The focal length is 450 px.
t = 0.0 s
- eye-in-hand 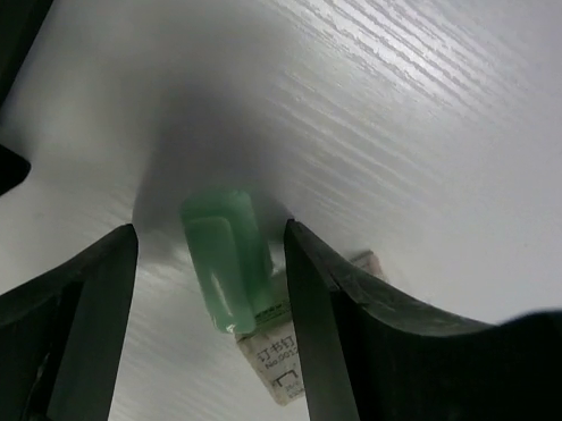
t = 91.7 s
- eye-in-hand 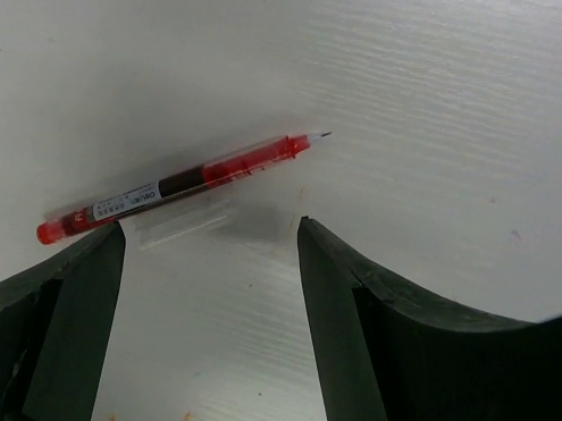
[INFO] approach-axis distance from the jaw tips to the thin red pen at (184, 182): 1.1 inches
